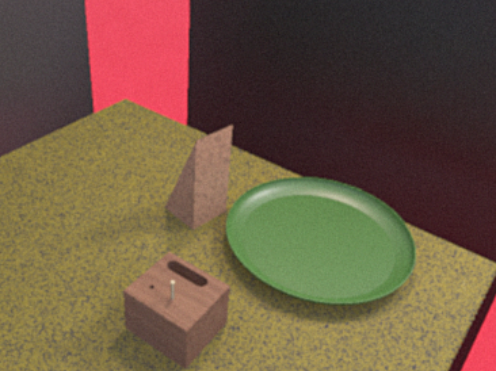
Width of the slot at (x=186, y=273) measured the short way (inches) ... 0.6
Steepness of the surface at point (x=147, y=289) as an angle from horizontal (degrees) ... 1
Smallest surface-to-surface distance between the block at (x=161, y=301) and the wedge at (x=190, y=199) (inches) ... 4.0
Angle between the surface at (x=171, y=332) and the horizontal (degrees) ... 90
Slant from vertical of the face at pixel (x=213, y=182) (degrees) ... 0
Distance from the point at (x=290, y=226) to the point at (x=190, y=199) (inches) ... 5.3
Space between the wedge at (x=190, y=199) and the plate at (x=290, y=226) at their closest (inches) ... 0.5
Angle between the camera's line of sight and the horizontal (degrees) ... 36
